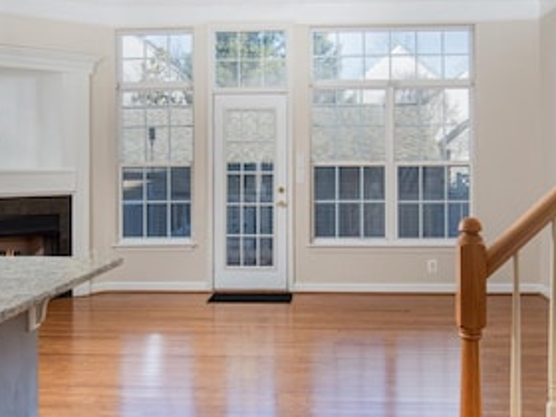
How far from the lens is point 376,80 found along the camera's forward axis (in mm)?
6169

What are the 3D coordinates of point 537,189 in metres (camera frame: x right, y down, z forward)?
(2.38, -0.20, 6.07)

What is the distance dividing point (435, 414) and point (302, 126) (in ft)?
11.0

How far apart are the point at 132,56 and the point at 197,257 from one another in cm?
208

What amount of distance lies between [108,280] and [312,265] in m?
1.99

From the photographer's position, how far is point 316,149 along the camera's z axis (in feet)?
20.5

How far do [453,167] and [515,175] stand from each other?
1.81 feet

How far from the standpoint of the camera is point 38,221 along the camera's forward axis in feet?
19.2

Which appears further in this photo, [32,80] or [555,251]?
[32,80]

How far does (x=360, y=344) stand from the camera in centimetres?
461

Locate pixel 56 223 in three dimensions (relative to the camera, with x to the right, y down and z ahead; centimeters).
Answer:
(-207, 13, 590)

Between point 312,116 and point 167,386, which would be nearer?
point 167,386

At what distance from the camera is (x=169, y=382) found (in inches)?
151

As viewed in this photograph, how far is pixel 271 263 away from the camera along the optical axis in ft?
20.7

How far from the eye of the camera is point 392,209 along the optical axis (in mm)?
6294

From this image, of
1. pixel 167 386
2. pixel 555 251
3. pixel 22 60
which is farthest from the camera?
pixel 22 60

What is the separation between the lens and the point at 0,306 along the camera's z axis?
5.96 feet

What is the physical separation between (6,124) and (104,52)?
1157mm

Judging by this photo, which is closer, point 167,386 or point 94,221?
point 167,386

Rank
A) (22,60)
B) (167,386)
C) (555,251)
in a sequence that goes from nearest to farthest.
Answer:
(555,251) < (167,386) < (22,60)

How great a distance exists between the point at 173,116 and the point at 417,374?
346 cm

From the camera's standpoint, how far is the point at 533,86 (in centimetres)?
606

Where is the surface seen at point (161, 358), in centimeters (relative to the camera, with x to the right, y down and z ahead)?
(-77, 97, 427)
